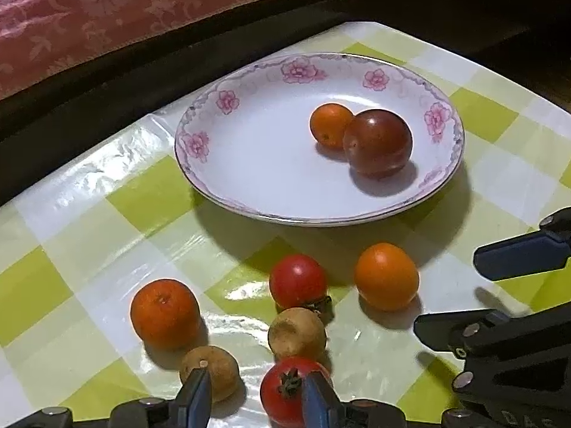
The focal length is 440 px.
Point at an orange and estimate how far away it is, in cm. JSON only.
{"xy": [387, 276], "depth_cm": 20.2}
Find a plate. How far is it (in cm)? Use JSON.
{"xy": [245, 147], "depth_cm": 29.3}
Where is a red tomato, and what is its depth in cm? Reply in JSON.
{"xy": [298, 279], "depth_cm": 20.9}
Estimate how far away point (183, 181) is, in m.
0.292
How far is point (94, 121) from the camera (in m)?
0.315
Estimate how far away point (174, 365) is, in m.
0.212
